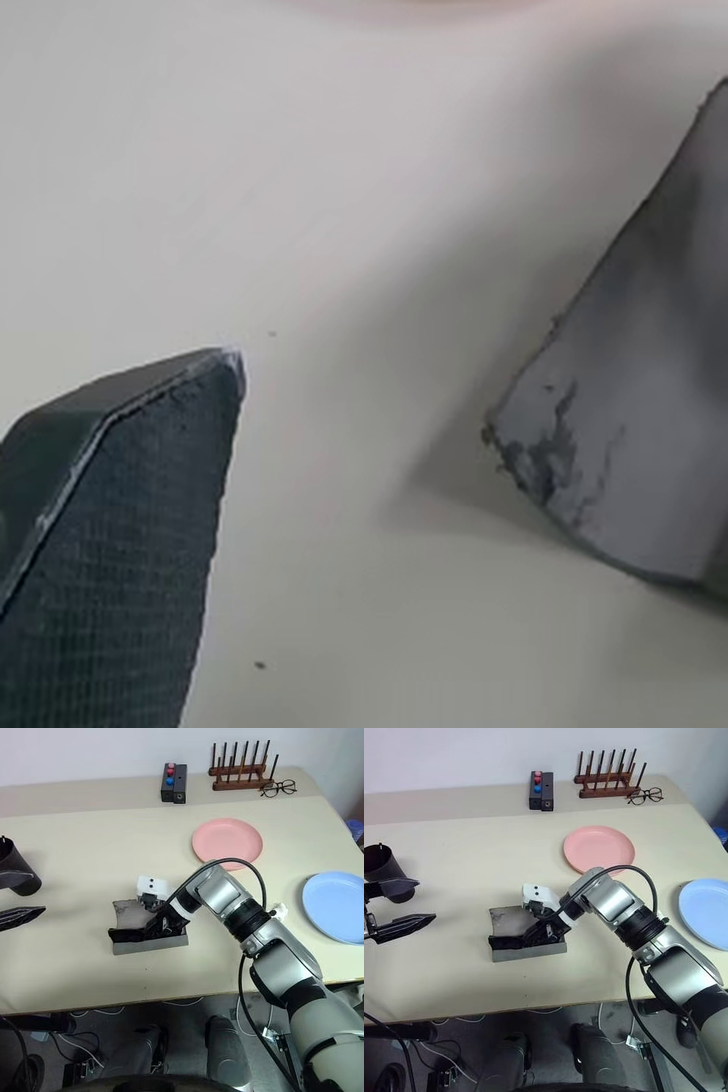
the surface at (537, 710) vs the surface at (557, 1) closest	the surface at (537, 710)
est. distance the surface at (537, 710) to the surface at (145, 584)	18 cm
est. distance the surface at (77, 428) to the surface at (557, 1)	39 cm
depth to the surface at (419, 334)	32 cm
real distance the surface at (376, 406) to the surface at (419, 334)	3 cm
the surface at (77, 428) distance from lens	8 cm
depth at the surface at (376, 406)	30 cm
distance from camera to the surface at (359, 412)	30 cm
